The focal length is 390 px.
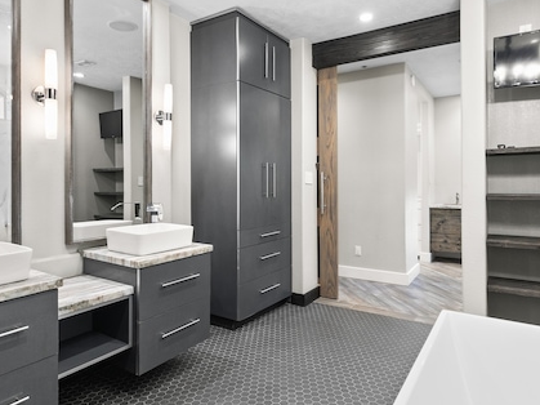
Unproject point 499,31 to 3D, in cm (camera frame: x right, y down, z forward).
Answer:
(178, -133, 310)

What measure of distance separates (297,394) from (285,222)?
1.76 metres

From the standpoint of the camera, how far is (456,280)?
4.91 meters

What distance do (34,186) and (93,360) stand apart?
3.30 feet

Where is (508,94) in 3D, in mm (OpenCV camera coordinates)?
(1849, -842, 3116)

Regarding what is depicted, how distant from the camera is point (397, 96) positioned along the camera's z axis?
4623mm

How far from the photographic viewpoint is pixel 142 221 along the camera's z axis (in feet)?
9.26

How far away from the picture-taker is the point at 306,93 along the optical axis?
3.87m

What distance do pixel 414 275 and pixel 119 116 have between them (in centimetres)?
393

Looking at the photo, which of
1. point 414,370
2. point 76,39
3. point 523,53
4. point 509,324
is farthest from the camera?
point 523,53

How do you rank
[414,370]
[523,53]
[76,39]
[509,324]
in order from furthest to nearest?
1. [523,53]
2. [76,39]
3. [509,324]
4. [414,370]

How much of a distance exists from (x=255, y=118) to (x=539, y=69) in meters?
2.08

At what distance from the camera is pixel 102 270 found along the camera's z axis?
90.7 inches

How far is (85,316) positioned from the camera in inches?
91.8

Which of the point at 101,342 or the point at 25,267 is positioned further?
the point at 101,342

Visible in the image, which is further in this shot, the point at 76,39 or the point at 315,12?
the point at 315,12

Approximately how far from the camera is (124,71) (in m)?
2.69

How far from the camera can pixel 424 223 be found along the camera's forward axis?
5913 millimetres

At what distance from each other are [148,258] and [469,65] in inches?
102

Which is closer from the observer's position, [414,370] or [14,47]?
[414,370]

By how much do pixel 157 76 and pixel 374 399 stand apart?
2585mm

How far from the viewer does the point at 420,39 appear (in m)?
3.39

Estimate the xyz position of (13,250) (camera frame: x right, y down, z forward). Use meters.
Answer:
(-1.22, 0.23, 1.83)
